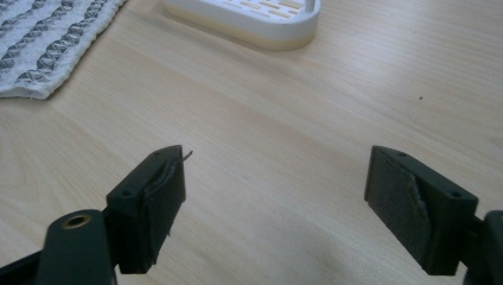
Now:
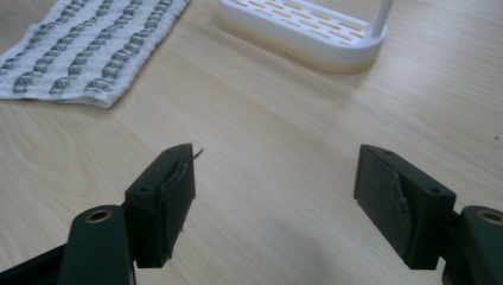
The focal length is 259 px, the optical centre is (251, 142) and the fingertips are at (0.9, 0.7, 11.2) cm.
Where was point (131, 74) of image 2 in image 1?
[69, 64]
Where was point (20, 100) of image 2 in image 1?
out of view
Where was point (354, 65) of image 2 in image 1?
[293, 41]
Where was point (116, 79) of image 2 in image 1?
[53, 70]
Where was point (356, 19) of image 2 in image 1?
out of view
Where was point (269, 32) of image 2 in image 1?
[211, 15]
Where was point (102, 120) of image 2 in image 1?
[39, 112]
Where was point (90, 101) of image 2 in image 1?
[25, 93]
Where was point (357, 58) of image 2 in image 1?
[296, 34]
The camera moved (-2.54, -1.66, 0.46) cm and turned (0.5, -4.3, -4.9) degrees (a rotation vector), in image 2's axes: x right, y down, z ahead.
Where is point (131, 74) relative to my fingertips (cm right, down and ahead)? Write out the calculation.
Same point in image 1: (69, 64)
Lens distortion: small
Corrected for the turn = (69, 64) rotated by (-0.5, 4.3, 4.9) degrees = (104, 56)
Shift in x = 104 - 131 = -27 px
Pixels from centre = 104 - 251 = -147 px
Depth = (focal length * move right - pixels from centre * move ahead) / shift = (259 * (-2.54) - (-147) * 0.46) / (-27) = (-657.86 - (-67.62)) / (-27) = -590.24 / (-27) = 21.9 cm
Right of the camera = (x - centre x) * depth / focal length = (131 - 251) * 21.9 / 259 = -10.1 cm
Down from the camera = (y - centre y) * depth / focal length = (74 - 142) * 21.9 / 259 = -5.7 cm
From the fingertips = (right, down, depth) - fingertips = (-10.1, -5.7, 21.9) - (0.9, 0.7, 11.2) = (-11.0, -6.4, 10.7) cm
Between the fingers? no
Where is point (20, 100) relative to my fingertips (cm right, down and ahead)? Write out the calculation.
Same point in image 1: out of view, so can't triangulate
Depth ≈ 21.1 cm
Right of the camera ≈ -19.0 cm
Down from the camera ≈ -3.5 cm
From the fingertips = (right, down, depth) - fingertips = (-19.0, -3.5, 21.1) - (0.9, 0.7, 11.2) = (-19.9, -4.2, 9.9) cm
Between the fingers? no
